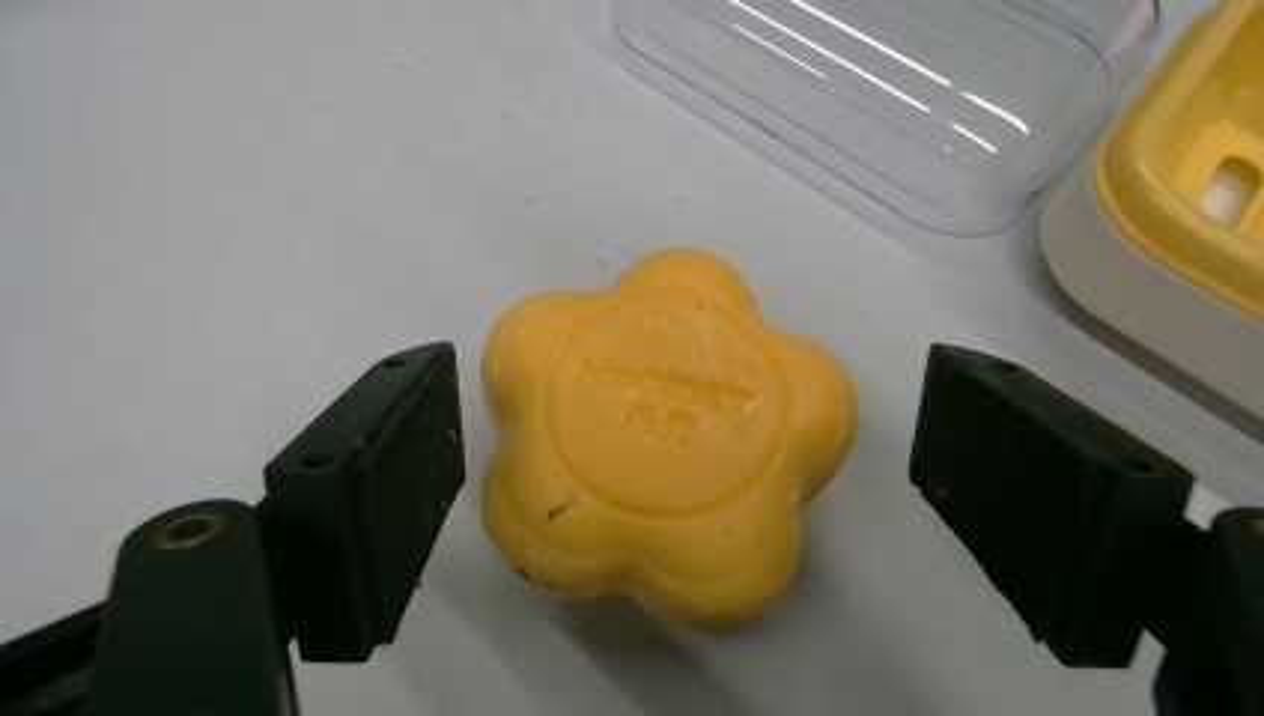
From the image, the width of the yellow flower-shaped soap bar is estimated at 6 cm.
